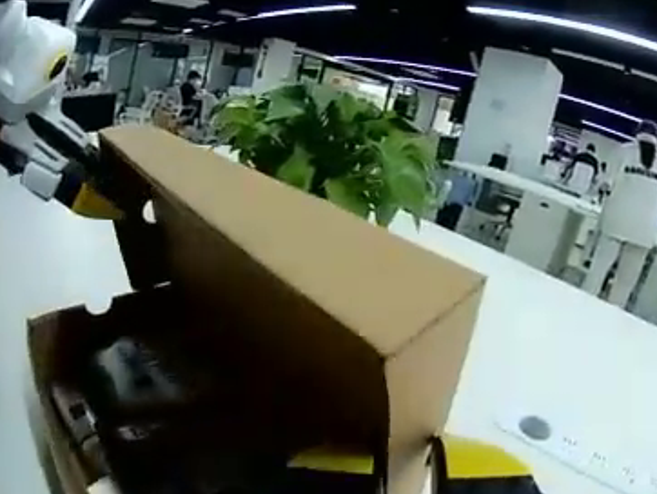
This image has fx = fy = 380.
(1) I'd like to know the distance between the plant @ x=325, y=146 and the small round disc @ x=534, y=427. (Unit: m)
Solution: 0.46
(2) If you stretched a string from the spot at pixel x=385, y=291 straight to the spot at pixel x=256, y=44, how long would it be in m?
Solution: 7.22
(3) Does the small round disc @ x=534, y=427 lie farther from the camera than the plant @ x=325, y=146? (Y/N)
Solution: N
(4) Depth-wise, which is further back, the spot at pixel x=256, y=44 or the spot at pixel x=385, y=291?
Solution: spot at pixel x=256, y=44
